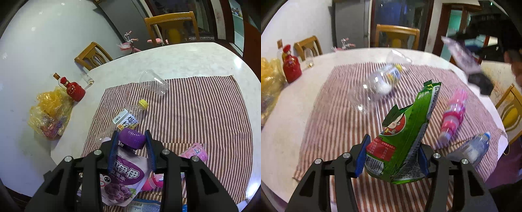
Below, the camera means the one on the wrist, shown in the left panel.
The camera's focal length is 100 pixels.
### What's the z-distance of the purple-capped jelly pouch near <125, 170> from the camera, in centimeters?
9.4 centimeters from the camera.

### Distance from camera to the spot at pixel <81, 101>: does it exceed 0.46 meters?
yep

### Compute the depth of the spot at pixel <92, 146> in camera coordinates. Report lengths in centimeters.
35.4 centimeters, roughly.

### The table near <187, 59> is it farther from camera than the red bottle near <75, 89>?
nope

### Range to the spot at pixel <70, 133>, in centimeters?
I'd say 47.8 centimeters.

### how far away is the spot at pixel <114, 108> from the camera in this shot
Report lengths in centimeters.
Around 41.1 centimeters.

